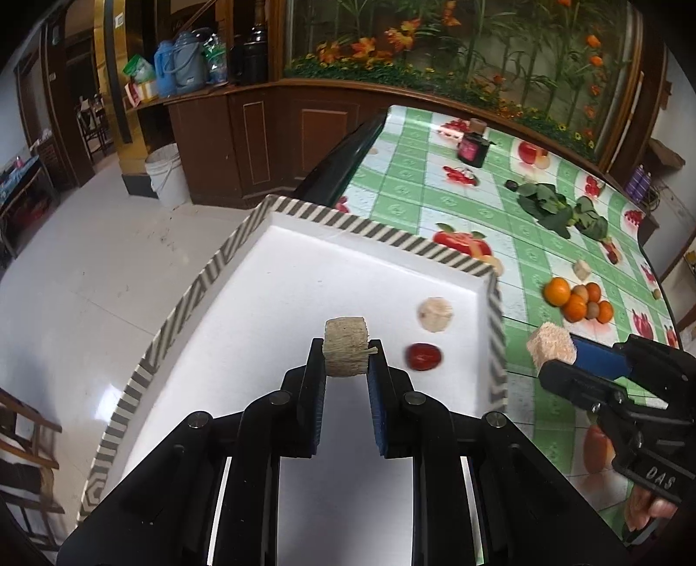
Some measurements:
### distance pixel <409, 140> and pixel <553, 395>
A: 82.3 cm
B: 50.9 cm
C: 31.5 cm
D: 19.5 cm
B

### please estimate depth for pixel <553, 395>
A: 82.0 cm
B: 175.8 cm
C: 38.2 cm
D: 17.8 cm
D

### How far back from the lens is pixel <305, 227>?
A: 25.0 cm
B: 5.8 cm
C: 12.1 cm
A

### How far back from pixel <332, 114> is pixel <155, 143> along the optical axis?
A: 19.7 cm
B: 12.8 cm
A

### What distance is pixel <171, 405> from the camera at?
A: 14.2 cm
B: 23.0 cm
A

